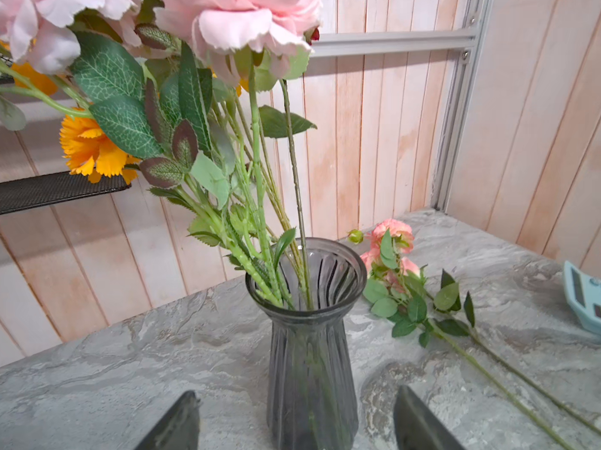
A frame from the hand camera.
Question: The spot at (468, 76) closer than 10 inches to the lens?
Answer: no

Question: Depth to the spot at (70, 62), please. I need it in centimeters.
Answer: about 13.7 centimeters

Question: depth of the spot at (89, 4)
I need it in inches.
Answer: about 4.9 inches

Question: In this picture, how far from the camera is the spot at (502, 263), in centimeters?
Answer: about 57.0 centimeters

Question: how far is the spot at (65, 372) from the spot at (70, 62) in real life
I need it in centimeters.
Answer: about 44.7 centimeters

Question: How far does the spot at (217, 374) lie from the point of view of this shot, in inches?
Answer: about 15.5 inches

